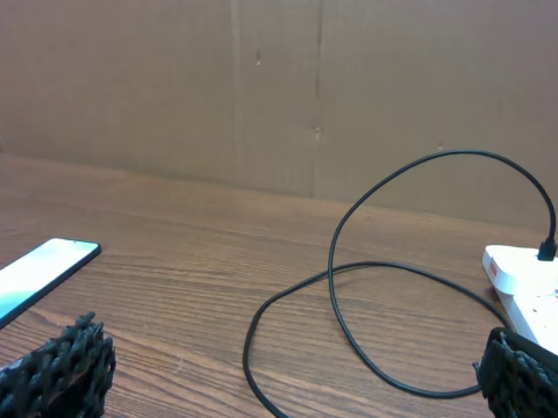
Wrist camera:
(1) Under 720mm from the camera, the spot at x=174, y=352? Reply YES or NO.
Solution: YES
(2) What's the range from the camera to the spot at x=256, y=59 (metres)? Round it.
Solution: The camera is 0.60m from the spot at x=256, y=59.
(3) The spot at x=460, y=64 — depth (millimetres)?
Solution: 499mm, roughly.
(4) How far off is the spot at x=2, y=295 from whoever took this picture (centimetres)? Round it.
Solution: Close to 40cm.
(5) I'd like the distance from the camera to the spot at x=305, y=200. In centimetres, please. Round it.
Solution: Roughly 65cm.
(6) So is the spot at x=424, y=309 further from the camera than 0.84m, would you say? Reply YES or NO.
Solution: NO
